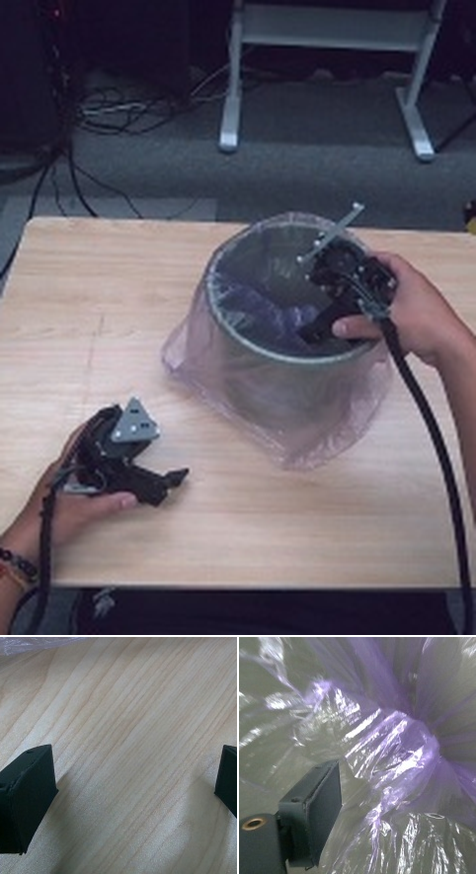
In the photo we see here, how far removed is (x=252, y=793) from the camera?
24.4cm

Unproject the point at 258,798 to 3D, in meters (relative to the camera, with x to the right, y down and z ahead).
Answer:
(-0.102, 0.045, 0.243)

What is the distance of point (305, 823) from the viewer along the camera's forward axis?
68mm

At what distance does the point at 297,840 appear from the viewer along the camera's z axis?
0.070 meters

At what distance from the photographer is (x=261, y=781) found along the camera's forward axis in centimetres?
24.5

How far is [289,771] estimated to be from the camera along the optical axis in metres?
0.244

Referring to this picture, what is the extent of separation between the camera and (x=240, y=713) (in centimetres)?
25.7

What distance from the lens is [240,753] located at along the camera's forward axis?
249 mm

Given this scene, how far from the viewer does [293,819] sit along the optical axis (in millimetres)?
68

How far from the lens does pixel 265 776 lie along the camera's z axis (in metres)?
0.245

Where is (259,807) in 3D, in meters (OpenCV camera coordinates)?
(-0.100, 0.054, 0.242)
